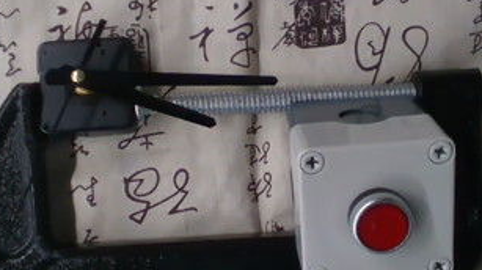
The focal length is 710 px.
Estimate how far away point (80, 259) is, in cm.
40.9
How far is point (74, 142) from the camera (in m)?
0.42
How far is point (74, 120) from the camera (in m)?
0.40
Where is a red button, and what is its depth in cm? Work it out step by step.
Location: (382, 222)
Edges: (364, 245), (400, 209)
Size in the image = √((400 - 364)² + (245 - 209)²) = 51 px
Actual size ≈ 2.3 cm
Depth = focal length × actual size / size in the image = 710 × 2.3 / 51 = 32.0 cm
